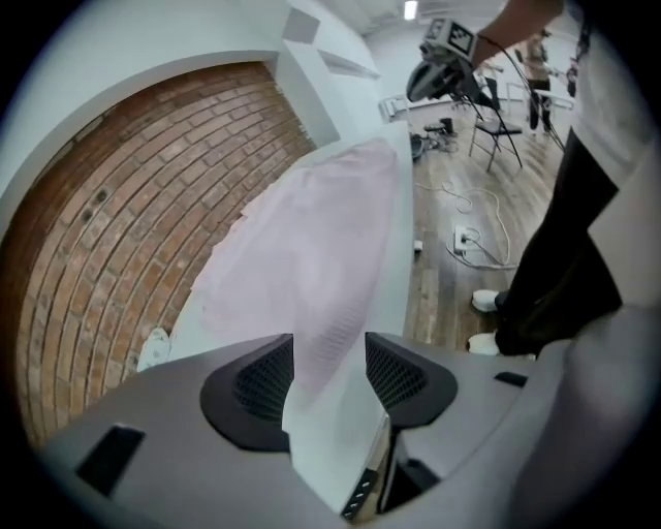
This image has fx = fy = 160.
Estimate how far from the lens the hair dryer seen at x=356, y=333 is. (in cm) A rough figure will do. I can't find the hair dryer in this picture.
